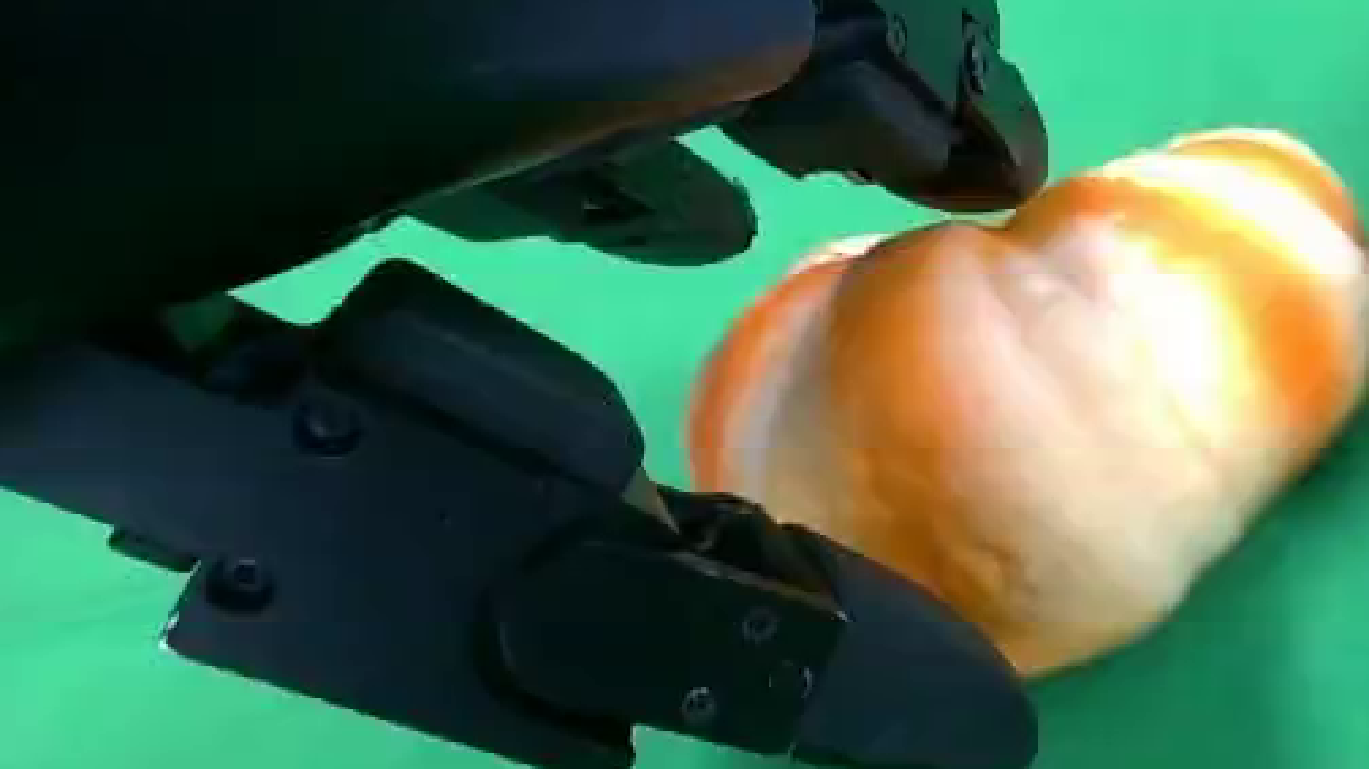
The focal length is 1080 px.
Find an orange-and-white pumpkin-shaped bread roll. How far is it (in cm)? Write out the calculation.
Pixel: (1041, 408)
Edge pixels: (992, 227), (1118, 643)
Size in the image = sqrt((1118 - 992)^2 + (643 - 227)^2) = 435 px
Real size: about 5.4 cm
Distance from the camera = focal length * real size / size in the image = 1080 * 5.4 / 435 = 13.4 cm
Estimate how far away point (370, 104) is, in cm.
6.1
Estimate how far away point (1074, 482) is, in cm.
12.4
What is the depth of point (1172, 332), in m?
0.129
